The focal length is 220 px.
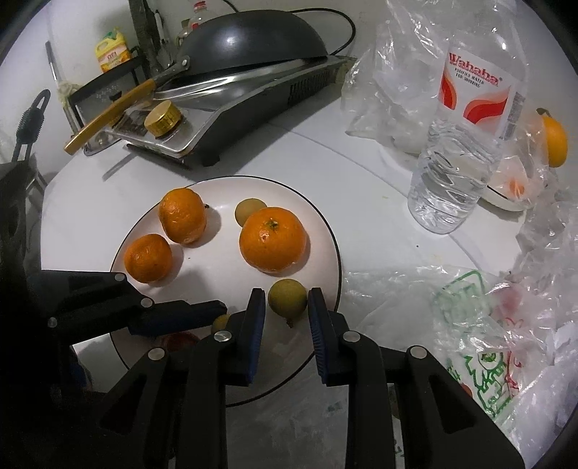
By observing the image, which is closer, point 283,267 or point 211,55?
point 283,267

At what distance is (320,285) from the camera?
13.3cm

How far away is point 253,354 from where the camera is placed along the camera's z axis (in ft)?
0.245

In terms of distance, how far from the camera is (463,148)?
0.107m

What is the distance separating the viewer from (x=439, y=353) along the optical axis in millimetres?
111

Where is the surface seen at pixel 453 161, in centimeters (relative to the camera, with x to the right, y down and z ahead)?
(12.0, -5.3, 11.9)

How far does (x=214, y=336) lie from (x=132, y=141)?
28.3cm

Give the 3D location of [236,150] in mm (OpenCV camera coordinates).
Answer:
(-64, -112, 270)

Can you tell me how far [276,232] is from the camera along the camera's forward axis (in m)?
0.132

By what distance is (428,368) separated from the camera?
5.5 centimetres

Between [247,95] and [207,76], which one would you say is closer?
[247,95]

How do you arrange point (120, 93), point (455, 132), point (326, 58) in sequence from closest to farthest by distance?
point (455, 132) → point (326, 58) → point (120, 93)

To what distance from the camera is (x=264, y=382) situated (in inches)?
3.85

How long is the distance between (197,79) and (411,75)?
0.912ft

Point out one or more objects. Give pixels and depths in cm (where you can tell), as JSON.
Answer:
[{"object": "plate", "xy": [327, 231], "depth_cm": 14.4}, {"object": "largest", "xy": [273, 239], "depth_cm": 13.1}, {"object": "small brownish fruit", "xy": [249, 211]}, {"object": "small yellow-green fruit", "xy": [287, 298], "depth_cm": 12.2}]

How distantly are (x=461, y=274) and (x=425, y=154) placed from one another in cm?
9.9

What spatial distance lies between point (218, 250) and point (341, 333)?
0.395 feet

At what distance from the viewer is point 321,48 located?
28.6 cm
